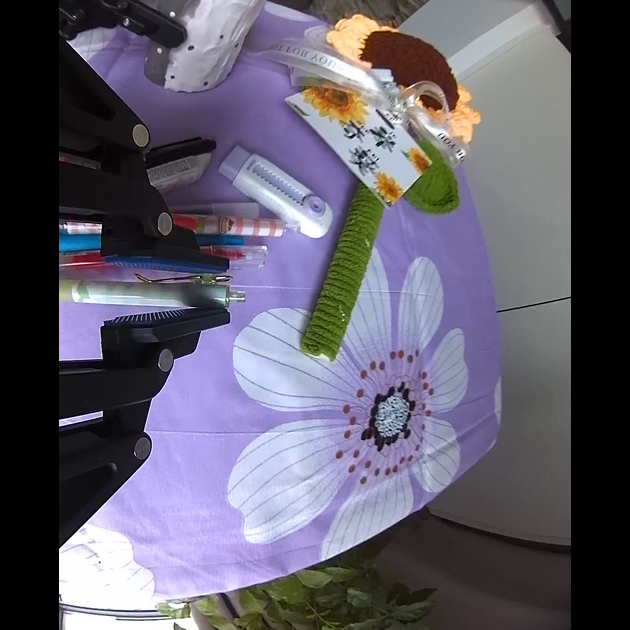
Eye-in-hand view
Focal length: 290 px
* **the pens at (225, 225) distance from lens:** 0.141 m
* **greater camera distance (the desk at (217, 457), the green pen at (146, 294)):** The desk
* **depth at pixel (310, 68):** 0.162 m
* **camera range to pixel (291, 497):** 0.159 m
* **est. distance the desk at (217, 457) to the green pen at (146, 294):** 0.094 m
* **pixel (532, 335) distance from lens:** 0.434 m
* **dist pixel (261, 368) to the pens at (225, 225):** 0.080 m
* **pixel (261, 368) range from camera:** 0.160 m
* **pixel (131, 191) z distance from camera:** 0.060 m
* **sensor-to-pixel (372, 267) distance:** 0.211 m
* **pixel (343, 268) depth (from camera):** 0.173 m
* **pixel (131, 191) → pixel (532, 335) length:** 0.595 m
